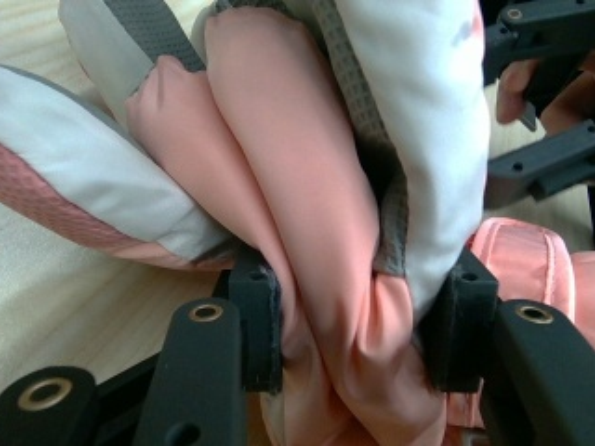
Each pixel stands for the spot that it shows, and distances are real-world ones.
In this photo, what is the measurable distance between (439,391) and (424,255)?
32 millimetres

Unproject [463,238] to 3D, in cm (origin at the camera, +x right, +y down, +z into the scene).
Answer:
(3.3, 0.3, 7.8)

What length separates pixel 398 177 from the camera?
7.6cm

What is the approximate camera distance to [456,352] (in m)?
0.077

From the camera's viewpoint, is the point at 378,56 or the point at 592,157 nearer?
the point at 378,56

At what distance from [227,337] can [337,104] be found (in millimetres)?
46

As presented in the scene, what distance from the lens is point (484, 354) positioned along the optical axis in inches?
3.01

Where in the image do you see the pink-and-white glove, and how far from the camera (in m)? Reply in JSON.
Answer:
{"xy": [287, 140], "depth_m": 0.074}

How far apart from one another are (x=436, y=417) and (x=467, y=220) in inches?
1.69

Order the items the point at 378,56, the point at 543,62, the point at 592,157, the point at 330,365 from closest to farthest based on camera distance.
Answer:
1. the point at 378,56
2. the point at 330,365
3. the point at 592,157
4. the point at 543,62

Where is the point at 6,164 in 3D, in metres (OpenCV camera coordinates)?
(-0.044, -0.009, 0.062)

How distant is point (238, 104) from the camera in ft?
0.246

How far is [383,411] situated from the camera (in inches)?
3.22

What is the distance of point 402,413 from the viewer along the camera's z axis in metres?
0.082

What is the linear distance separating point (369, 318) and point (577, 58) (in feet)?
0.555

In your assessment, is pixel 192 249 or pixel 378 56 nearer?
pixel 378 56

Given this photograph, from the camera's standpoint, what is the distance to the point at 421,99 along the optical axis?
0.063m

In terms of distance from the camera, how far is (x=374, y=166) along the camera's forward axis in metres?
0.080
